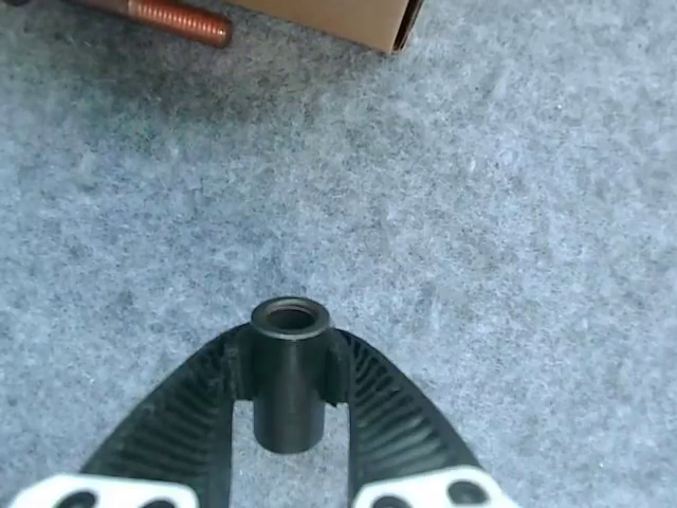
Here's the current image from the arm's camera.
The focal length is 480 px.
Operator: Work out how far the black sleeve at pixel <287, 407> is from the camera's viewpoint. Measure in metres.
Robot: Roughly 0.12 metres.
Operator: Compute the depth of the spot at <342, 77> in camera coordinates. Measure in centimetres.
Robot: Somewhere near 16 centimetres.
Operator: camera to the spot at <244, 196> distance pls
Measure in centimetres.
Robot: It's roughly 15 centimetres from the lens.
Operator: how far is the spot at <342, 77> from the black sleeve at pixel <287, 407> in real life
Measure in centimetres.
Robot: My estimate is 10 centimetres.
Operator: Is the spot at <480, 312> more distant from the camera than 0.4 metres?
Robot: No
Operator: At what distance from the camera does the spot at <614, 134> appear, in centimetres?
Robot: 16 centimetres, roughly.
